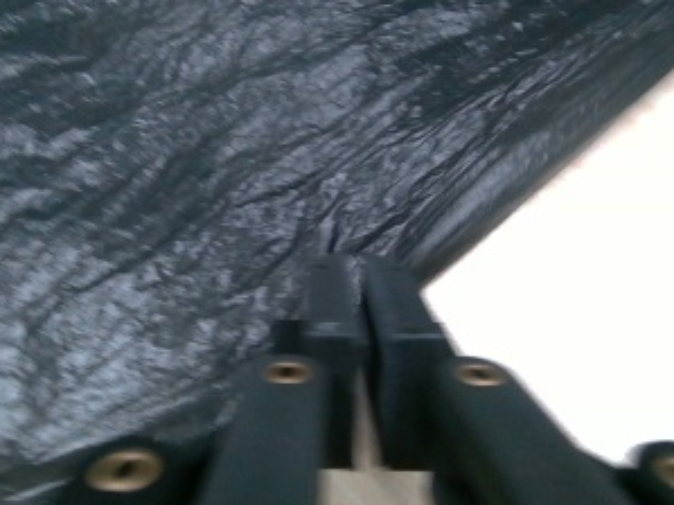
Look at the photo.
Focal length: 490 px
> Which one is deeper in the image, the spot at pixel (341, 122) or the spot at pixel (334, 337)?
(a) the spot at pixel (341, 122)
(b) the spot at pixel (334, 337)
(a)
> Where along the depth axis is the spot at pixel (460, 100), counting from the camera?
(a) 25.8 cm
(b) 9.0 cm
(c) 15.3 cm
(c)
> distance from camera to the spot at pixel (127, 93)?
(a) 46.4 cm
(b) 27.1 cm
(c) 15.8 cm
(d) 79.6 cm
(c)
> Let me know the depth of the spot at pixel (346, 95).
(a) 9.8 cm
(b) 15.5 cm
(b)
> Say how far the spot at pixel (258, 156) is from the spot at pixel (346, 95).
(a) 7.0 cm
(b) 3.4 cm
(b)
> Where along the depth axis is the spot at pixel (258, 156), counting from the camera?
(a) 45.9 cm
(b) 80.9 cm
(c) 14.7 cm
(d) 26.0 cm
(c)
> Distance of the spot at pixel (66, 129) from the lens?
(a) 15.2 cm
(b) 4.1 cm
(c) 7.9 cm
(d) 2.1 cm
(a)
